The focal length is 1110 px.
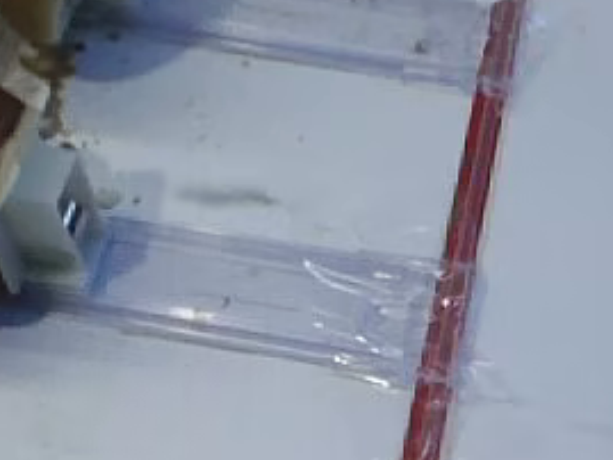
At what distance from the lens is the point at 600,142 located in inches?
14.05

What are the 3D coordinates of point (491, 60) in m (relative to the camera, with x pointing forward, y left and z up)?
(0.377, -0.062, 0.057)

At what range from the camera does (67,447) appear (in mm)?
309

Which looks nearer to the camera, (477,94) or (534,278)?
(534,278)

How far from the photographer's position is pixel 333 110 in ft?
1.208

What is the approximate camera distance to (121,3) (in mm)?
387

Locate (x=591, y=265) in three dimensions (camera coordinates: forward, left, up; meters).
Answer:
(0.332, -0.086, -0.011)

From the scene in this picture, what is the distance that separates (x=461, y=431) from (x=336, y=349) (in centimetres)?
4.4

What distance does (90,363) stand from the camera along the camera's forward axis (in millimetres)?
323

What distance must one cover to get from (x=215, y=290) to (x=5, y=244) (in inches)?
2.44

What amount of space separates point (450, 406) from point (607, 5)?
16.3 cm

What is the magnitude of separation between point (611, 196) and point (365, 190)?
77 millimetres

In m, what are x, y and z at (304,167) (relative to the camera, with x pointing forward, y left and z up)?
(0.356, 0.001, 0.020)

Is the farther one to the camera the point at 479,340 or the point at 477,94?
the point at 477,94

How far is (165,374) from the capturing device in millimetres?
319

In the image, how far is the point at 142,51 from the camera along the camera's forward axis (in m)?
0.385

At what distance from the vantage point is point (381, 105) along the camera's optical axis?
0.368m

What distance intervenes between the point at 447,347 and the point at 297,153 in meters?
0.083

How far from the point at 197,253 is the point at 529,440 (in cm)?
11.4

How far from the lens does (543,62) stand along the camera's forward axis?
14.77 inches
